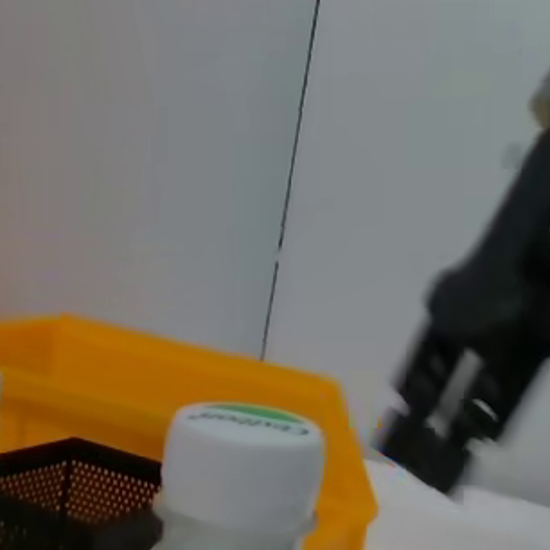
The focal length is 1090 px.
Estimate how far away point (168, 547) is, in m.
0.216
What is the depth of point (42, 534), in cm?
35.4
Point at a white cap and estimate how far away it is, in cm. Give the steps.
Pixel: (239, 462)
Edge pixels: (164, 455), (320, 478)
Size in pixels = sqrt((320 - 164)**2 + (478 - 455)**2) = 158 px
Real size ~ 3.1 cm
Distance = focal length * real size / size in pixels = 1090 * 3.1 / 158 = 21.4 cm
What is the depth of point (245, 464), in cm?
20.8
